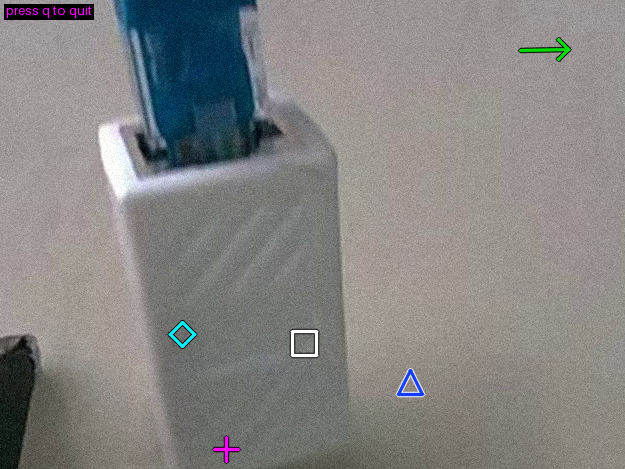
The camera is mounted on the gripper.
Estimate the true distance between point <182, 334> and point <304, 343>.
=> 1.2 centimetres
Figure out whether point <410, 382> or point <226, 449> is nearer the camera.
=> Point <226, 449>
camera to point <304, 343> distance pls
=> 9.1 centimetres
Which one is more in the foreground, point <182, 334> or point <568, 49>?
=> Point <182, 334>
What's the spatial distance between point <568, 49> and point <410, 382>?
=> 6.9 centimetres
